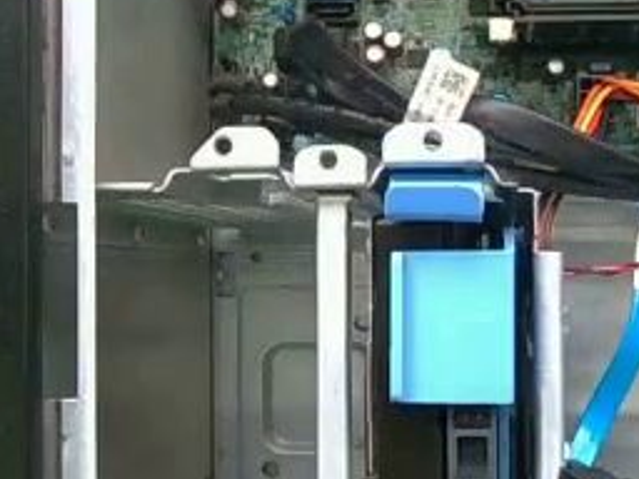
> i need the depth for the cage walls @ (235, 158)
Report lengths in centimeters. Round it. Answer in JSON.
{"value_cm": 17}
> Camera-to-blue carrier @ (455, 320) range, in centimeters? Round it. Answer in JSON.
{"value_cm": 17}
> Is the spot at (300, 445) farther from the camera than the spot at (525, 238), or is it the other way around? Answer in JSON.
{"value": "spot at (300, 445)"}
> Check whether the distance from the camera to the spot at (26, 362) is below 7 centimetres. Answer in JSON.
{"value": false}
